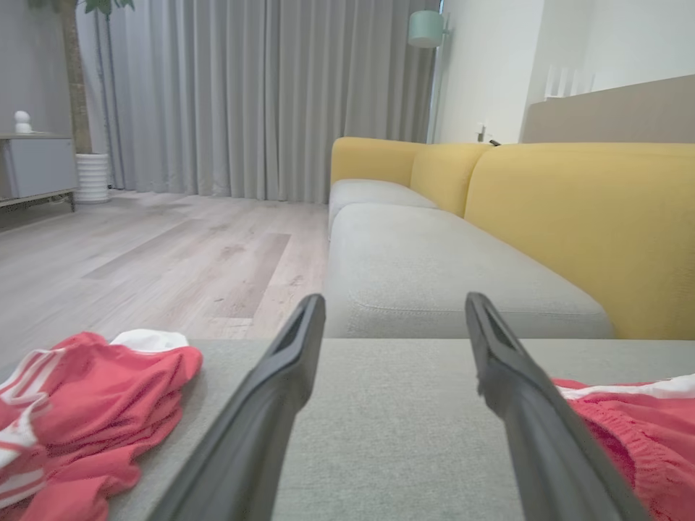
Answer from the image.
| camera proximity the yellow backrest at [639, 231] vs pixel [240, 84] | The yellow backrest at [639, 231] |
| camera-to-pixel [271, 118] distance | 3.48 metres |
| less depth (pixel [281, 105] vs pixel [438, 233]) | Pixel [438, 233] |
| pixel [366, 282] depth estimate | 0.69 metres |
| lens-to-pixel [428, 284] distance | 0.67 metres |
